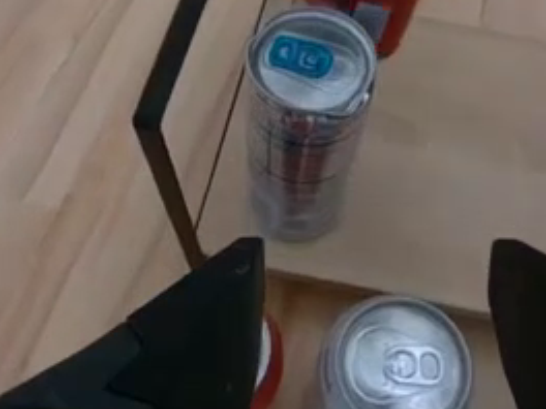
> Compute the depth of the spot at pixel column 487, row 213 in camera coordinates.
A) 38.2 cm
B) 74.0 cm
A
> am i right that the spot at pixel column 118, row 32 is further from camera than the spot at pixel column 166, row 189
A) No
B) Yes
B
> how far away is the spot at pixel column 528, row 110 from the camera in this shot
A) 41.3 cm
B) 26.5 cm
A
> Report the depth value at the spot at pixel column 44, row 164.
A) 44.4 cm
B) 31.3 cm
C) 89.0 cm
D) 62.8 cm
A
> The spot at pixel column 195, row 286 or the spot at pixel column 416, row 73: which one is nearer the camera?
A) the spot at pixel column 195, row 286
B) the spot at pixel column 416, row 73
A
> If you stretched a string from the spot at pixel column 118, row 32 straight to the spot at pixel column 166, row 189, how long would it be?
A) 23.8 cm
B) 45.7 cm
A
